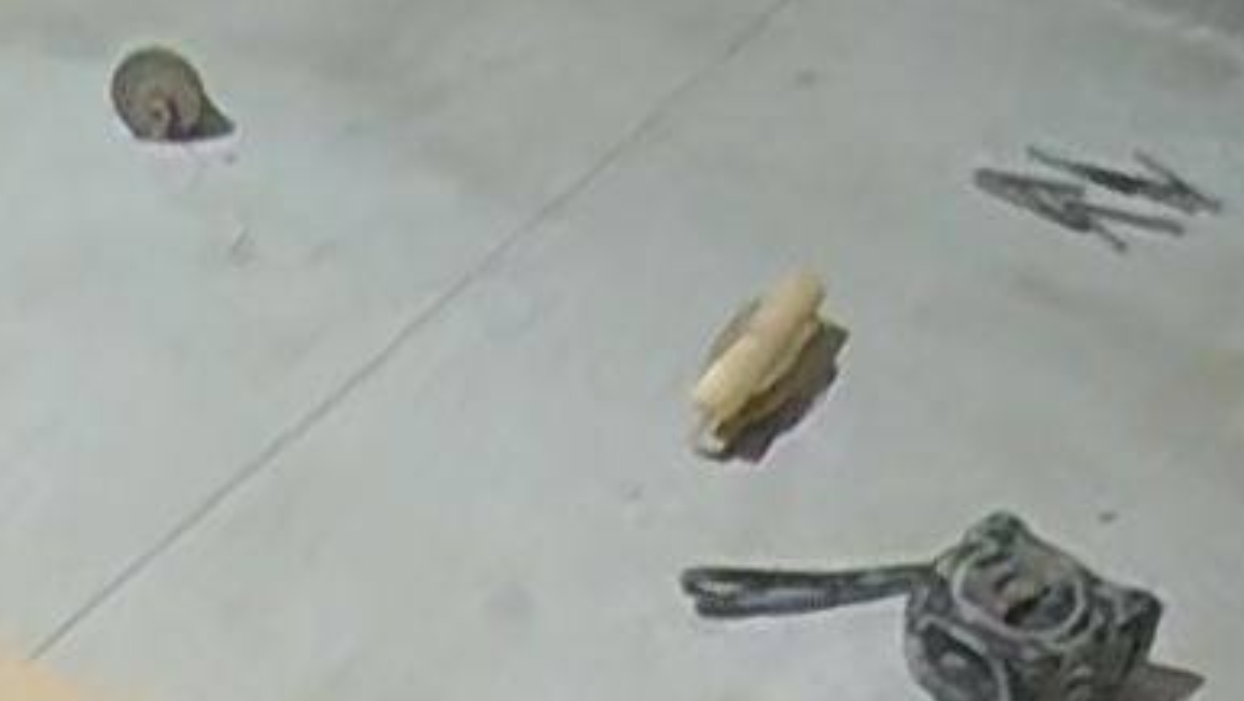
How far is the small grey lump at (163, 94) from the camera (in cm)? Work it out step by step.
Edge pixels: (112, 109), (220, 109)
Real span ≈ 4.7 cm
Span in the image = 220 - 112 = 108 px
Focal length ≈ 2080 px
Distance from the camera = focal length · real span / span in the image = 2080 · 4.7 / 108 = 90.5 cm
